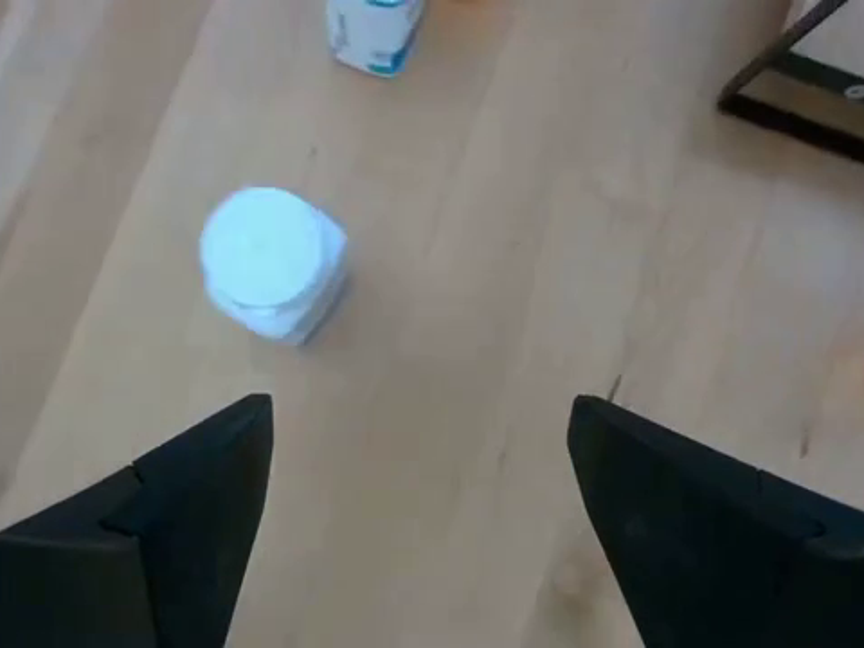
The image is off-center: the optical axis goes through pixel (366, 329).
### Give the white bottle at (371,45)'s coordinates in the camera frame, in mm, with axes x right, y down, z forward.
2, -124, 254

